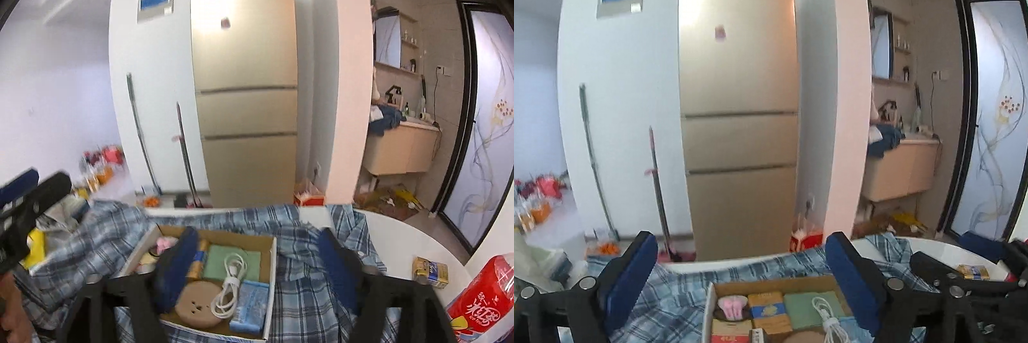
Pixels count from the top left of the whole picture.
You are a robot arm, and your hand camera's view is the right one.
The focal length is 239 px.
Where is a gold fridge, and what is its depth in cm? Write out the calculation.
Position in the image: (737, 139)
Edge pixels: (680, 105), (798, 101)
Size in the image = sqrt((798 - 680)^2 + (105 - 101)^2) = 118 px
Actual size: about 51.9 cm
Depth = focal length * actual size / size in the image = 239 * 51.9 / 118 = 105.1 cm
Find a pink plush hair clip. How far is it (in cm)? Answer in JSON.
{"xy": [732, 305], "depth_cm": 31.9}
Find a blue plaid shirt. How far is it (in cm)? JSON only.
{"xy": [664, 325], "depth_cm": 29.2}
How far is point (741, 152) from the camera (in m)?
1.06
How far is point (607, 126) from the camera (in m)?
1.38
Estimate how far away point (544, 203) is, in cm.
187.2
